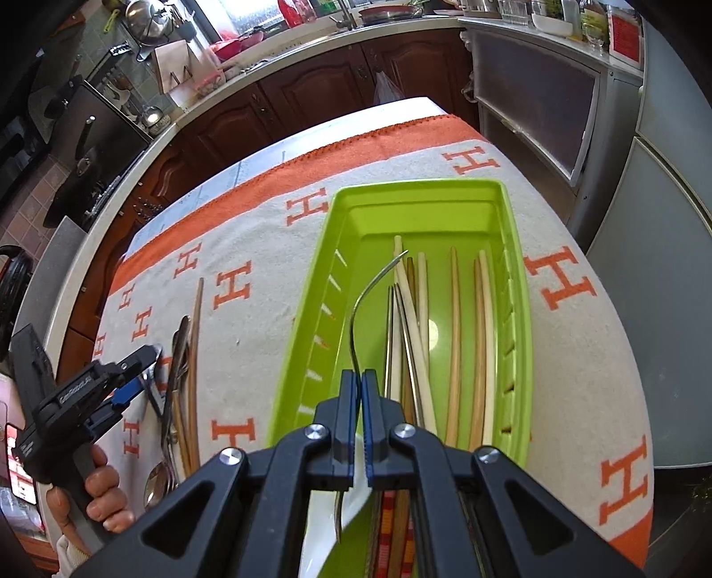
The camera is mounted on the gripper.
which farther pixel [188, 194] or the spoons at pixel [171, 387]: Pixel [188, 194]
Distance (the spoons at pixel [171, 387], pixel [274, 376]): 110 millimeters
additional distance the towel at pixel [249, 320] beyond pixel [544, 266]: 57 millimeters
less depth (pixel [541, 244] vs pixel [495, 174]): Pixel [541, 244]
